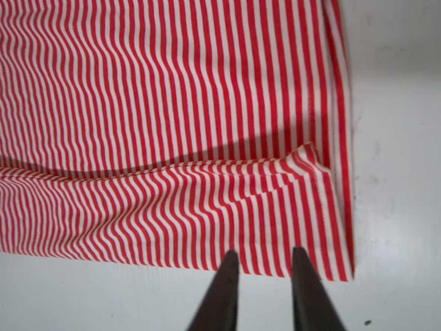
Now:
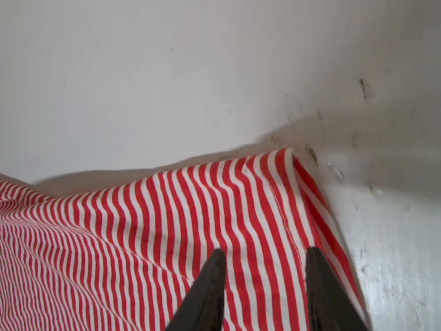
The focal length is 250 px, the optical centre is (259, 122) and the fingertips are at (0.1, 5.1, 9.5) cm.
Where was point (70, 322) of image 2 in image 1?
[50, 89]
